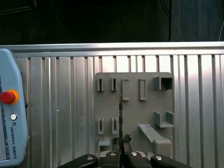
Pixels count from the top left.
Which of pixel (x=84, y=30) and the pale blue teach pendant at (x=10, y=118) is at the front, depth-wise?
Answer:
The pale blue teach pendant at (x=10, y=118).
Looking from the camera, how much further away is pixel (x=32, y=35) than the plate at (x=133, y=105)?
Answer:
0.819 m.
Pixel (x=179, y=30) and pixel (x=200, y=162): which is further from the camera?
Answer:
Pixel (x=179, y=30).
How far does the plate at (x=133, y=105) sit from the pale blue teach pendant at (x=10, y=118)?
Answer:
0.311 m.
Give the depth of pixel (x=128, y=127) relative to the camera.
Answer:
0.375 m.
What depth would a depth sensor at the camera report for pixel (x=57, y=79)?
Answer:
0.382 m.
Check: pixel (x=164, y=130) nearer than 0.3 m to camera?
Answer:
No.
